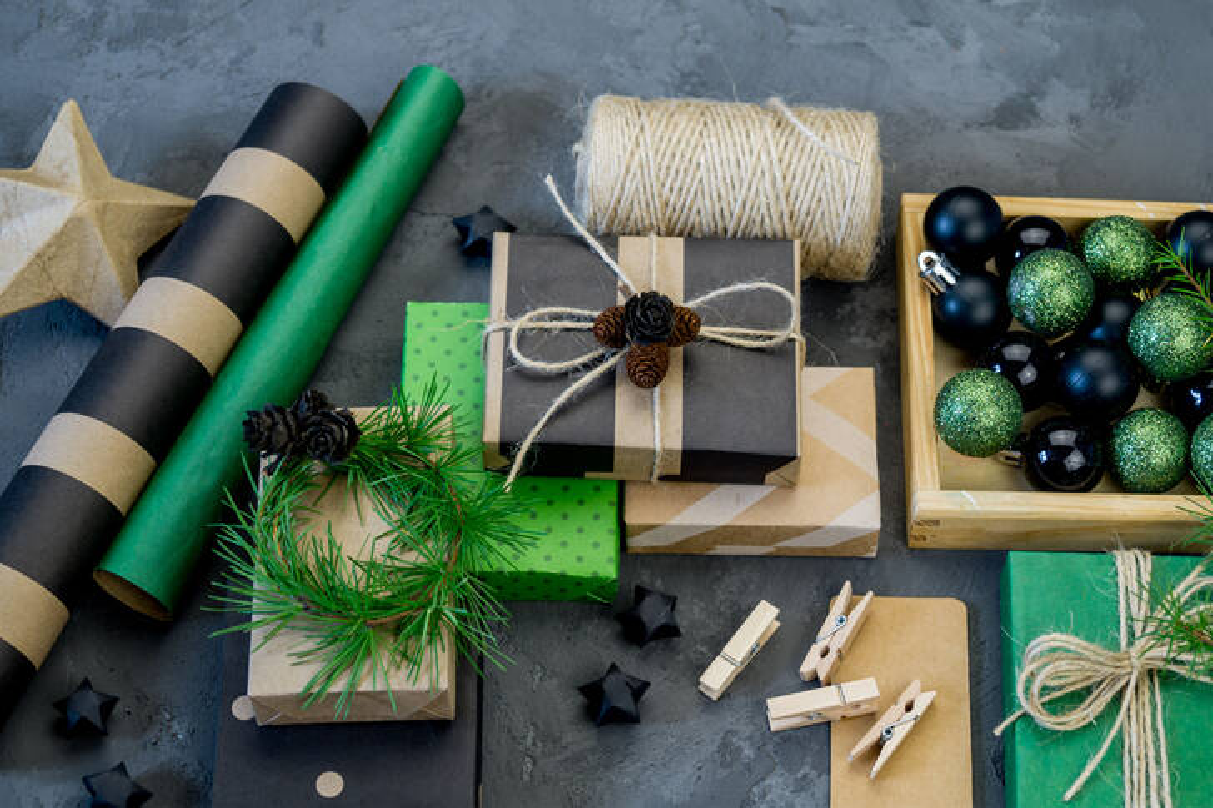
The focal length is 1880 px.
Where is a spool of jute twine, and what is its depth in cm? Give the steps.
Pixel: (733, 175)
Opposite edges: (574, 152), (877, 195)
Apparent size = sqrt((877 - 574)^2 + (195 - 152)^2) = 306 px
True size: about 19.2 cm
Depth = focal length * true size / apparent size = 1880 * 19.2 / 306 = 118.0 cm
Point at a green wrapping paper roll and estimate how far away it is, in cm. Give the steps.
Pixel: (280, 345)
Opposite edges: (120, 600), (445, 75)
Apparent size = sqrt((445 - 120)^2 + (600 - 75)^2) = 617 px
True size: about 39.0 cm
Depth = focal length * true size / apparent size = 1880 * 39.0 / 617 = 118.8 cm
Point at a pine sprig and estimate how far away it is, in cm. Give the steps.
Pixel: (390, 563)
Opposite edges: (224, 630), (494, 480)
Apparent size = sqrt((494 - 224)^2 + (630 - 480)^2) = 309 px
True size: about 17.6 cm
Depth = focal length * true size / apparent size = 1880 * 17.6 / 309 = 107.1 cm
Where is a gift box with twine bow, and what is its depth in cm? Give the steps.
Pixel: (643, 360)
Opposite edges: (487, 350), (800, 367)
Apparent size = sqrt((800 - 487)^2 + (367 - 350)^2) = 313 px
True size: about 18.7 cm
Depth = focal length * true size / apparent size = 1880 * 18.7 / 313 = 112.3 cm
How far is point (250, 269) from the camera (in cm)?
119.2
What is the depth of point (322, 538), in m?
1.081
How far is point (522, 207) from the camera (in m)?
1.272
